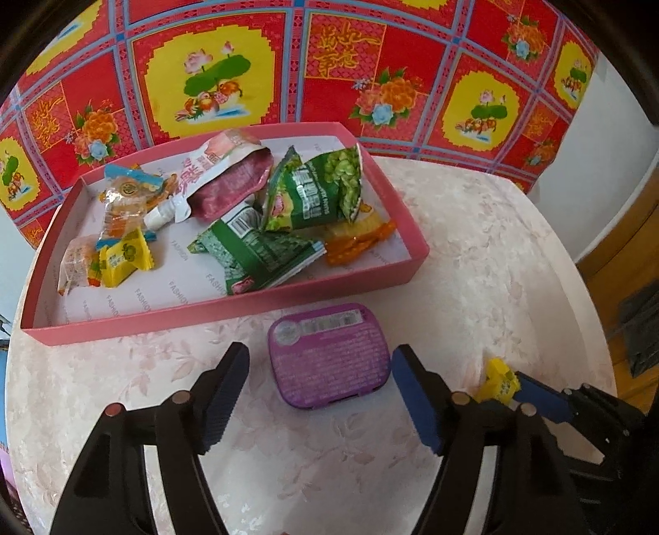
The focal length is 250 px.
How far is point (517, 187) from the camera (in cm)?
26.0
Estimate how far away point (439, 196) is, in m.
0.220
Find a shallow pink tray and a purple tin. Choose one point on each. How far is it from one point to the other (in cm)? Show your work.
Shallow pink tray: at (378, 277), depth: about 13.7 cm
Purple tin: at (330, 353), depth: about 11.5 cm
Difference in the image plane: about 4.5 cm
Depth difference = 13.7 - 11.5 = 2.2 cm
Straight-line distance = sqrt(difference in the image plane^2 + depth difference^2) = sqrt(4.5^2 + 2.2^2) = 5.0 cm
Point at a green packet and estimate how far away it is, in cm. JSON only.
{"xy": [319, 192], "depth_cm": 12.3}
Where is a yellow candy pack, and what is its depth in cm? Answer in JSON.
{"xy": [129, 255], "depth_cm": 12.8}
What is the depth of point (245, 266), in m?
0.118
